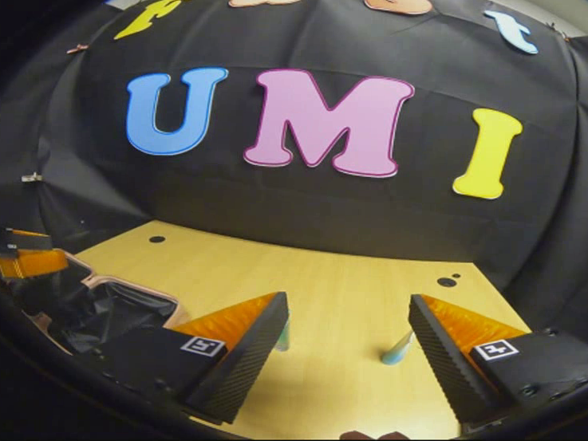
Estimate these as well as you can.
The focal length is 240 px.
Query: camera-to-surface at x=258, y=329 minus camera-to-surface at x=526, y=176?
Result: -33.2 cm
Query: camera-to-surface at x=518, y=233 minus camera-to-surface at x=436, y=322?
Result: 42.8 cm
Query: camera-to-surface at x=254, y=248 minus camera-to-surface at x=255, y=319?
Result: 61.2 cm
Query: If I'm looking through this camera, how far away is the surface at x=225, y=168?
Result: 63.2 cm
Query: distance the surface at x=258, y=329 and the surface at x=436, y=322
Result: 8.7 cm
